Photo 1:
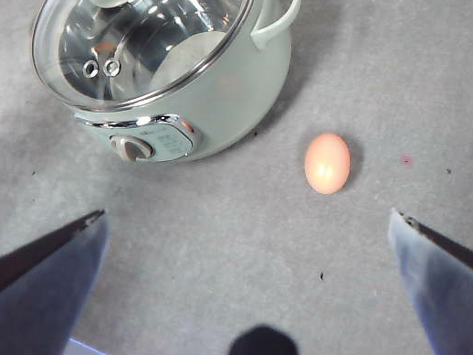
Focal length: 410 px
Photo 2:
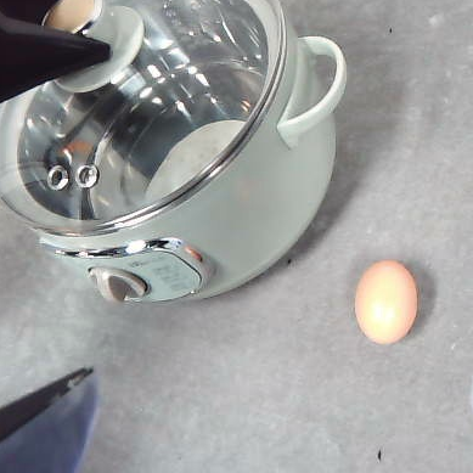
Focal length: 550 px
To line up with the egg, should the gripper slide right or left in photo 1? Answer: Right
